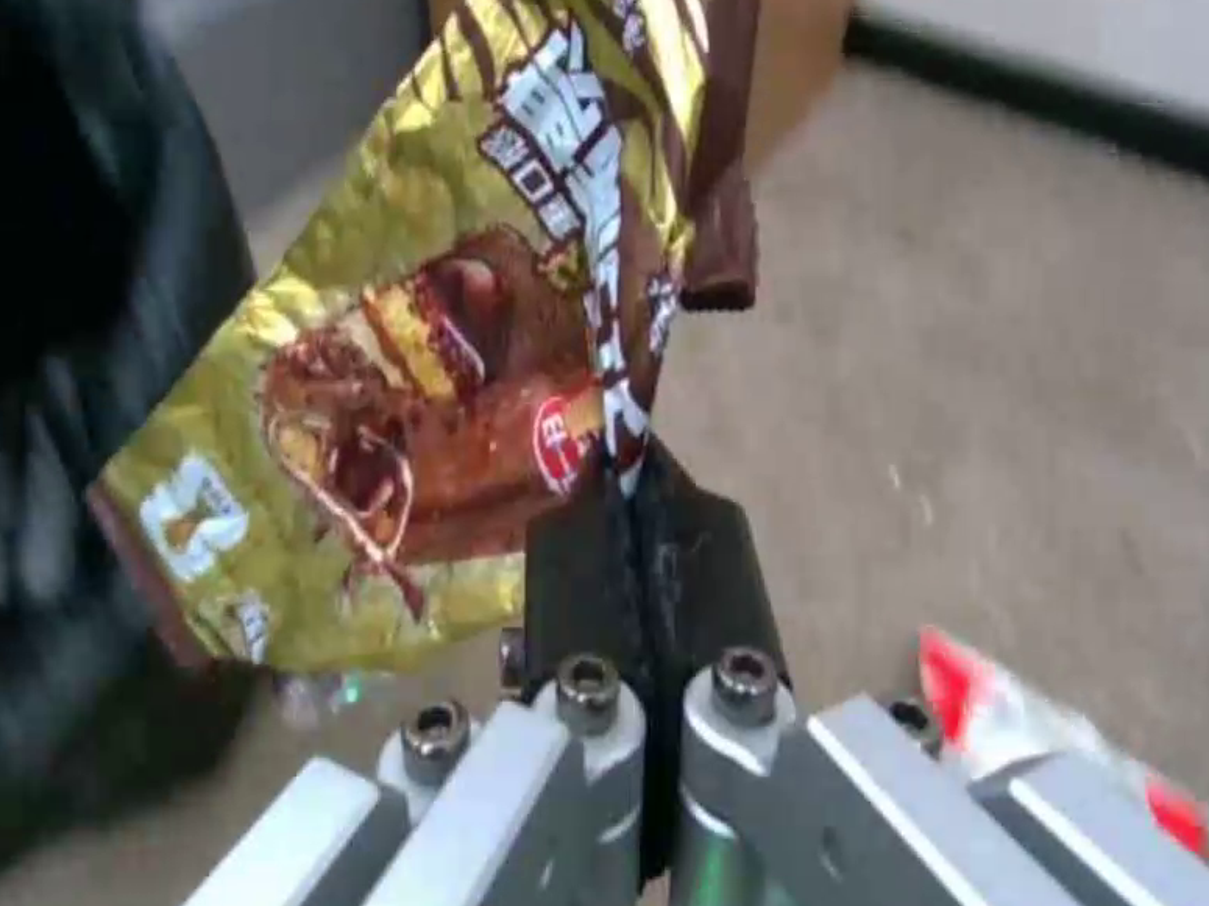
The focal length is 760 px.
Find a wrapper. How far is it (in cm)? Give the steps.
Location: (512, 128)
Edge pixels: (331, 191), (648, 425)
Size in pixels = sqrt((648 - 331)^2 + (425 - 191)^2) = 394 px
Real size ≈ 7.5 cm
Distance from the camera = focal length * real size / size in pixels = 760 * 7.5 / 394 = 14.5 cm
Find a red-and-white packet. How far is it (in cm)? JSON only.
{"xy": [996, 721], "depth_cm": 42.1}
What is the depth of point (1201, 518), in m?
0.555
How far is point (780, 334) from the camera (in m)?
0.675
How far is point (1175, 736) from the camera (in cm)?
46.8
